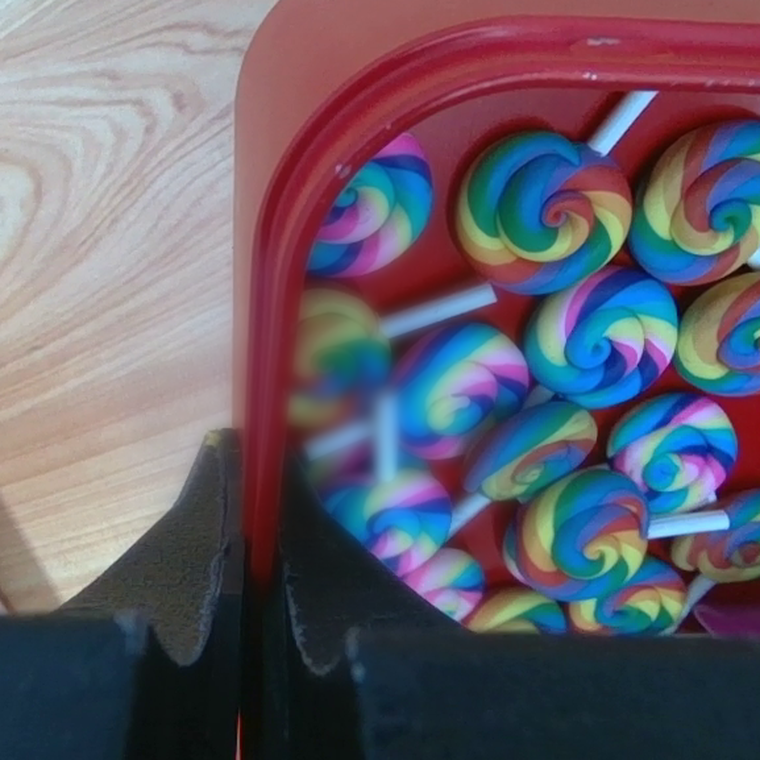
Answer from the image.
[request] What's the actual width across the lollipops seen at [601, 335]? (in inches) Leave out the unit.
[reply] 1.1
